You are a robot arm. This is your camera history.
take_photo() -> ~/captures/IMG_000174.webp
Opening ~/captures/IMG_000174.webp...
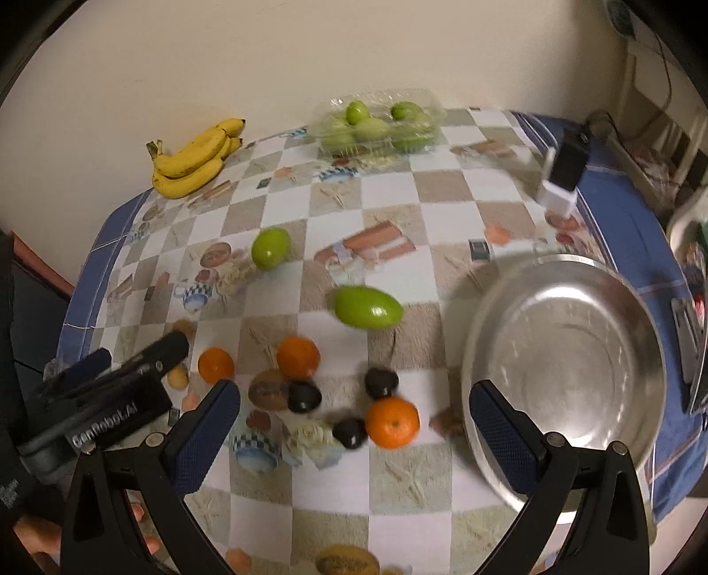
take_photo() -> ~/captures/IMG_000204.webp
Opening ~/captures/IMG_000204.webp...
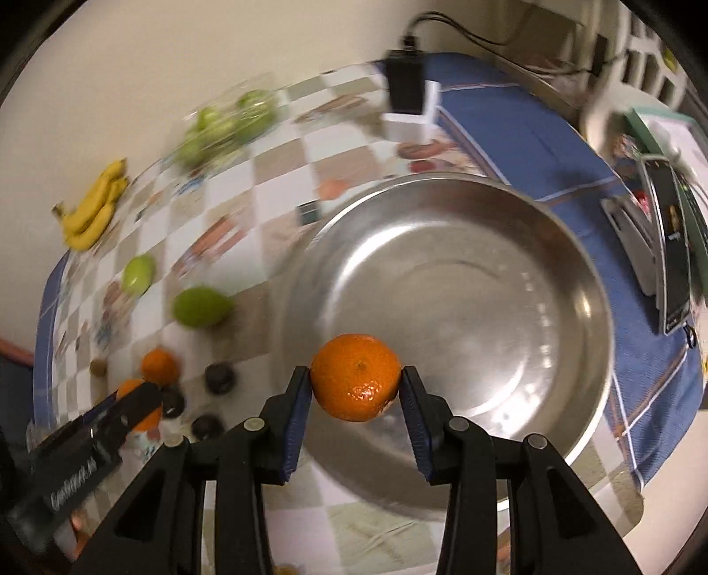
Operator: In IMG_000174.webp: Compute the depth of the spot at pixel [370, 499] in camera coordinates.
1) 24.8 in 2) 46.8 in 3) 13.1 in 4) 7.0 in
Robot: 4
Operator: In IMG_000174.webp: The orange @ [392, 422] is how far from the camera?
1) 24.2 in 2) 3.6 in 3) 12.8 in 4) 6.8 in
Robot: 4
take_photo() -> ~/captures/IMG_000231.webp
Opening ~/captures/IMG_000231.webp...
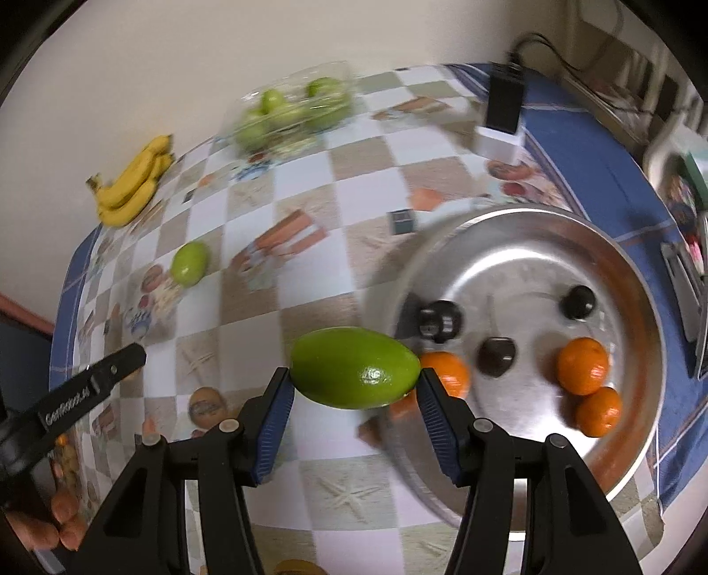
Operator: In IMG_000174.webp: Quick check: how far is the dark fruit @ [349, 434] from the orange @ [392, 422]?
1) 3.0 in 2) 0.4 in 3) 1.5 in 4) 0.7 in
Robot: 3
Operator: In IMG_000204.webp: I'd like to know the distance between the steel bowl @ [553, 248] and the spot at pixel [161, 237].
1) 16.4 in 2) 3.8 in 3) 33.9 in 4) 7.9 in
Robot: 1
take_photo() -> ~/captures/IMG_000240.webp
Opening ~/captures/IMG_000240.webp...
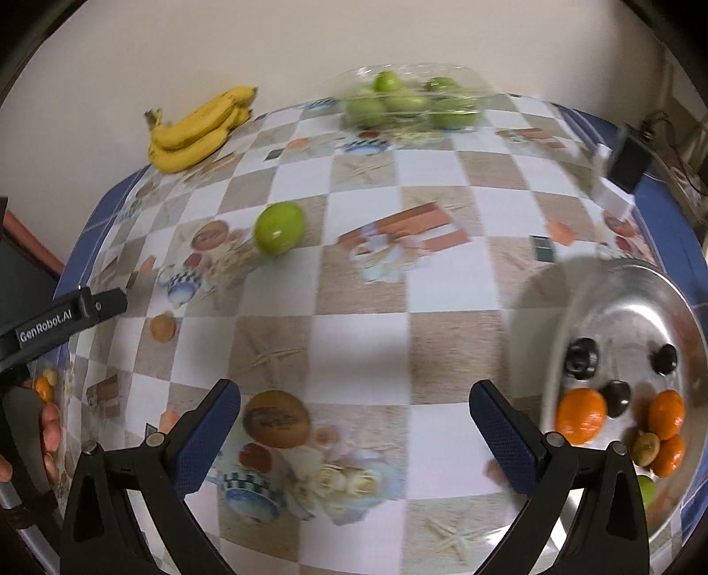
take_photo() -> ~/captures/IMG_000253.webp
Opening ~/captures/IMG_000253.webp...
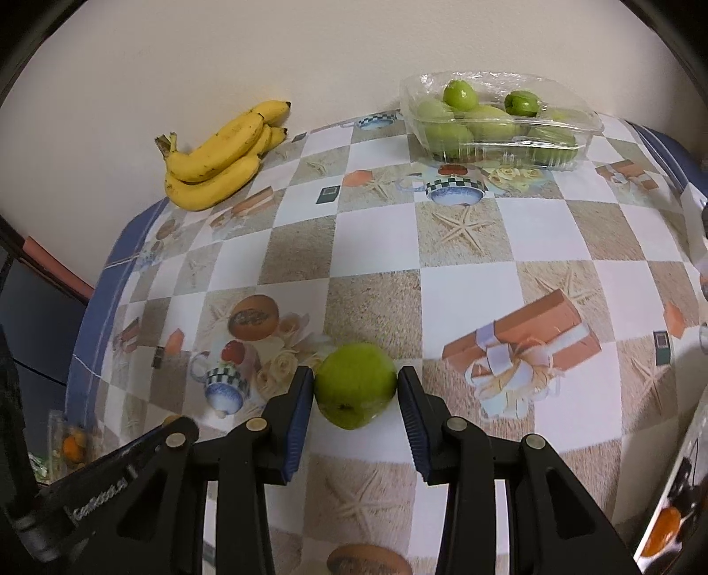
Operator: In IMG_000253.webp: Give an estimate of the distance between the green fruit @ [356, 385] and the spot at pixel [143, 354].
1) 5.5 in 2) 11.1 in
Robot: 2
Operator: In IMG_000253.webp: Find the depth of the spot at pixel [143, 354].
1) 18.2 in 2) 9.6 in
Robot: 2
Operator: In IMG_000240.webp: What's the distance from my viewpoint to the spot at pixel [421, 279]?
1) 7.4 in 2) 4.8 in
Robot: 1
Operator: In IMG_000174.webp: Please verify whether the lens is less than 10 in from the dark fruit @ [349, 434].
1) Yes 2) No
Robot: 1
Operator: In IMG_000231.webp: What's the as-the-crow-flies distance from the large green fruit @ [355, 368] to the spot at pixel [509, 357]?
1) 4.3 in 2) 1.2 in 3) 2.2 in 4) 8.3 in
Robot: 1
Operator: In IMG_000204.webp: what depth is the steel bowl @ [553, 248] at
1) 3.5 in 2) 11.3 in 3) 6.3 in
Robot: 3
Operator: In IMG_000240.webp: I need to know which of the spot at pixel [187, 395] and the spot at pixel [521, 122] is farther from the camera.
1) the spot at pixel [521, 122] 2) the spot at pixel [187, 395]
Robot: 1
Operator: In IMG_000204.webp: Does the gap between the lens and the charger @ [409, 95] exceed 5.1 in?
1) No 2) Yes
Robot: 2
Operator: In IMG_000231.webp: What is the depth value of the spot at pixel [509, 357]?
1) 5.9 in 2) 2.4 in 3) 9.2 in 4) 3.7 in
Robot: 1
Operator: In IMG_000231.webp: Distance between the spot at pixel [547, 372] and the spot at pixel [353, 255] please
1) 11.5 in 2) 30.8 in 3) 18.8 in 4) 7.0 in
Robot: 4
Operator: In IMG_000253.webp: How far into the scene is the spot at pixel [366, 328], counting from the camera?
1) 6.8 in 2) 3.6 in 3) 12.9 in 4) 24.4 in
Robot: 1
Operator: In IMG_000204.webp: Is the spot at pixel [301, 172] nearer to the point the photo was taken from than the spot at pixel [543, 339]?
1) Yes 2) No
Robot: 2
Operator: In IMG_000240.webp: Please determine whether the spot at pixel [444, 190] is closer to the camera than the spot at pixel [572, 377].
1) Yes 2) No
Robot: 2
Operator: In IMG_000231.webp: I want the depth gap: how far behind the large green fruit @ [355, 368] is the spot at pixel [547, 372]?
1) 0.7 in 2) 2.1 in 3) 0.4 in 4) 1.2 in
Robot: 2
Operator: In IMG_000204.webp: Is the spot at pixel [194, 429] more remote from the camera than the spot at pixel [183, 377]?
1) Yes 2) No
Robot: 2
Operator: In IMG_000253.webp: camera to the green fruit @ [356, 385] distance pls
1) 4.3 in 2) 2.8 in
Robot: 1
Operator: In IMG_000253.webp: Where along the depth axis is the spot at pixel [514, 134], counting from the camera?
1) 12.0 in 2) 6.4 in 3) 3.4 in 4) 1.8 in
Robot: 2
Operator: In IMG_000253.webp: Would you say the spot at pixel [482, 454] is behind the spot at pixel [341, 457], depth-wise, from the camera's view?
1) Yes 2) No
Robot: 2
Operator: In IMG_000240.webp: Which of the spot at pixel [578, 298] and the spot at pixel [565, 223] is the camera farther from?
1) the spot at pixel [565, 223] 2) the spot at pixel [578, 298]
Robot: 1
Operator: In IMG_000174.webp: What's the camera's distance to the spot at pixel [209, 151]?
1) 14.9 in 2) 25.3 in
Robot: 1
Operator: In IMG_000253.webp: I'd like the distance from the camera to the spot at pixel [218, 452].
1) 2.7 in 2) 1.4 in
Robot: 1
